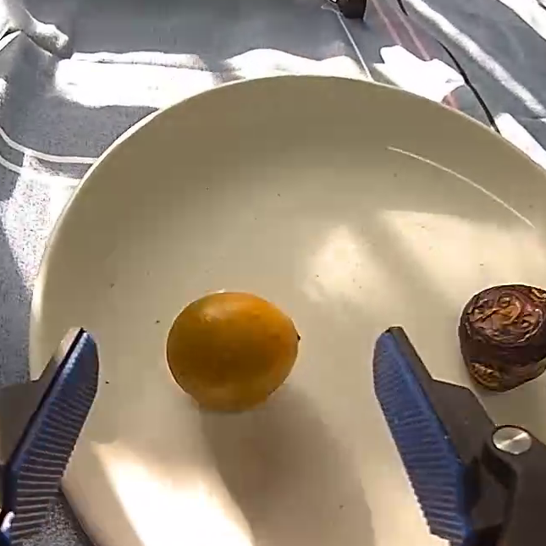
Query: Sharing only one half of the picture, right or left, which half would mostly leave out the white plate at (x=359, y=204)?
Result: Left
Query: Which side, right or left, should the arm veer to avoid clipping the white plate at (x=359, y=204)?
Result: Left
